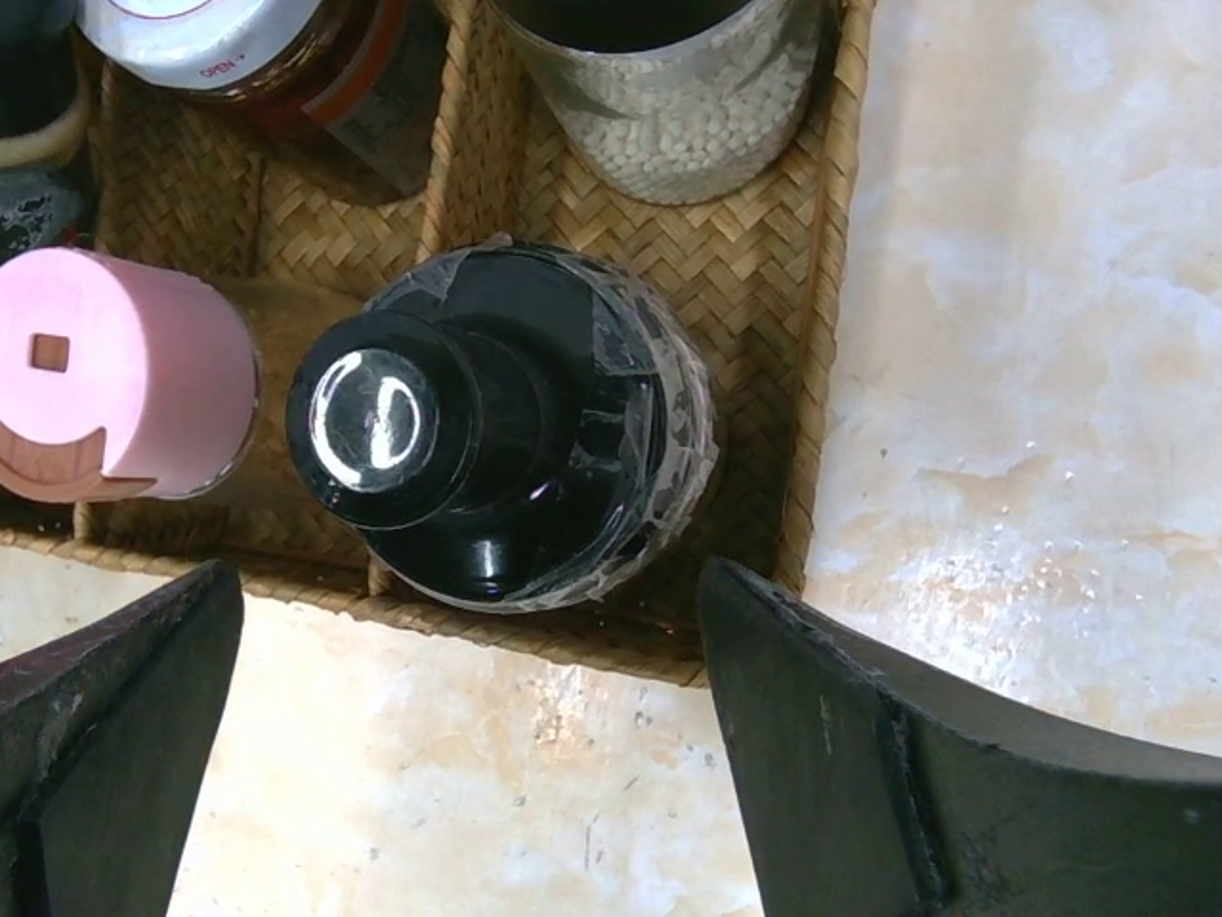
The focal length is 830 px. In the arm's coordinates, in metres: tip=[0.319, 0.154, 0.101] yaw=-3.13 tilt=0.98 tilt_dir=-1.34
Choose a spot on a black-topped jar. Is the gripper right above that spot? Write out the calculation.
Black-topped jar: pixel (505, 411)
Where the gripper would land: (469, 577)
Offset right in the image ≈ 0.020 m
Offset up in the image ≈ 0.023 m
Image right, in the arm's axes = (cos(yaw), sin(yaw)) = (cos(-3.13), sin(-3.13)) = (-1.000, -0.012)
Image up, in the arm's axes = (-sin(yaw), cos(yaw)) = (0.012, -1.000)
Move = offset right × image right + offset up × image up = 0.020 × (-1.000, -0.012) + 0.023 × (0.012, -1.000) = (-0.020, -0.023) m
Goal = tip + move = (0.319, 0.154) + (-0.020, -0.023) = (0.299, 0.131) m
Distance to move = √((-0.020)² + (-0.023)²) = 0.030 m
Lined up (within 0.02 m)? 0.030 ≥ 0.02, so no
